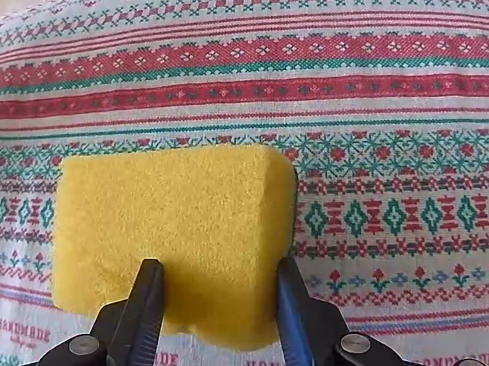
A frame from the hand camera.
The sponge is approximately 5.9 centimeters in width.
